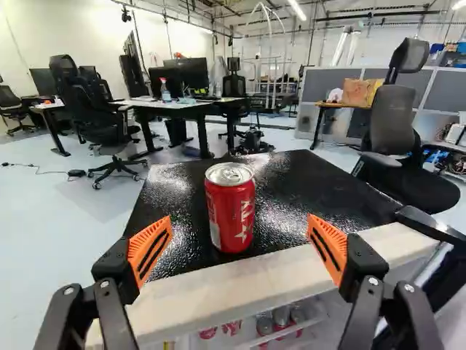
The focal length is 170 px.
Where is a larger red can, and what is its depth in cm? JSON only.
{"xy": [230, 187], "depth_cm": 17.8}
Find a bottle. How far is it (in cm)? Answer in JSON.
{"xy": [165, 94], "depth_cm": 186.4}
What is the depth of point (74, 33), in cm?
417.4
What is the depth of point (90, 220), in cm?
144.2
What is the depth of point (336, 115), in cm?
300.2
